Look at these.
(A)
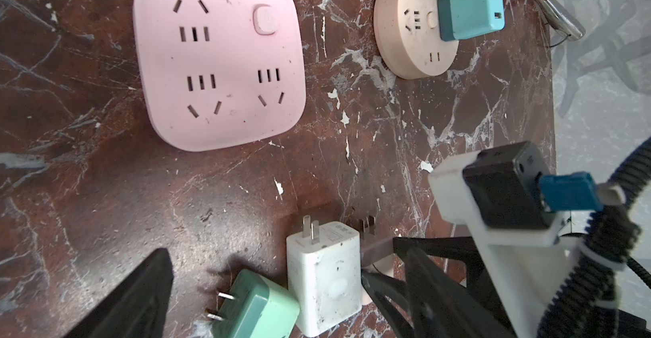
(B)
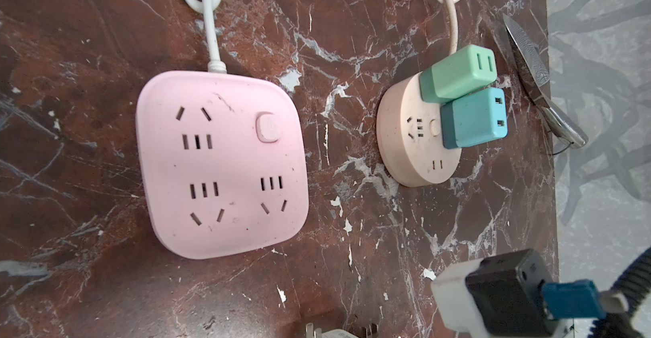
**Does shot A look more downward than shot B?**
yes

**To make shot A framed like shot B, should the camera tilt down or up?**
up

